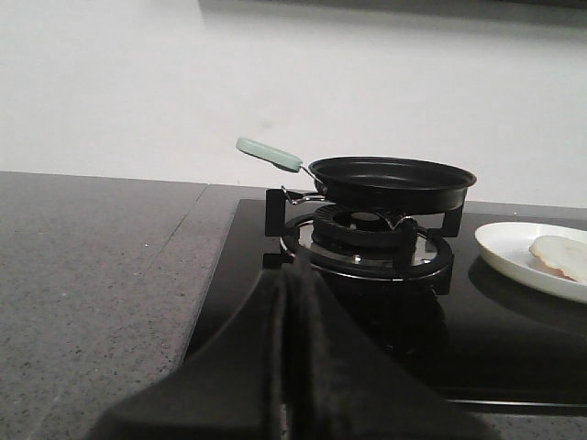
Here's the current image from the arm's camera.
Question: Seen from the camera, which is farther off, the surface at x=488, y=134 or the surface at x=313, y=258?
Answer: surface at x=488, y=134

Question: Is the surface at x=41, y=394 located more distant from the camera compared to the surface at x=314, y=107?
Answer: no

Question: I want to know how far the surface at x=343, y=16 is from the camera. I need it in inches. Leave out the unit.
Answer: 26.5

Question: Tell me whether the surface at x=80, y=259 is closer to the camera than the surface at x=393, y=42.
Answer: yes

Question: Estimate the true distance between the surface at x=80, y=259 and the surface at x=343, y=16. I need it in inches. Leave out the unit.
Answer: 19.5

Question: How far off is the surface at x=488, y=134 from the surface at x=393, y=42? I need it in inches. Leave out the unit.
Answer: 8.5

